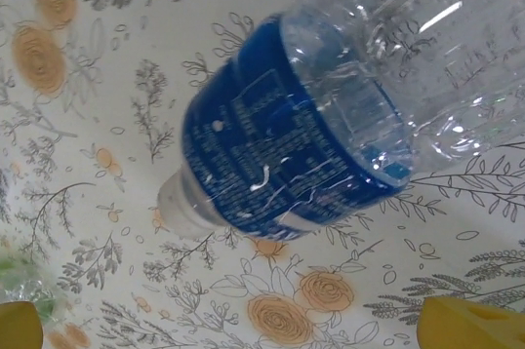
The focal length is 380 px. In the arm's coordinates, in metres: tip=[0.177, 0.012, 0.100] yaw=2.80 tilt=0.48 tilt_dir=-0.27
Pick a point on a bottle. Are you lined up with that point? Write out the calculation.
Bottle: pixel (392, 74)
Going straight down, the gripper lands at: (277, 242)
Error right in the image ≈ 0.021 m
Error up in the image ≈ 0.042 m
Image right, in the arm's axes = (cos(yaw), sin(yaw)) = (cos(2.80), sin(2.80)) = (-0.942, 0.335)
Image up, in the arm's axes = (-sin(yaw), cos(yaw)) = (-0.335, -0.942)
Move = error right × image right + error up × image up = 0.021 × (-0.942, 0.335) + 0.042 × (-0.335, -0.942) = (-0.034, -0.033) m
Goal = tip + move = (0.177, 0.012) + (-0.034, -0.033) = (0.143, -0.021) m
Distance to move = √((-0.034)² + (-0.033)²) = 0.047 m
Lined up (within 0.02 m)? 0.047 ≥ 0.02, so no
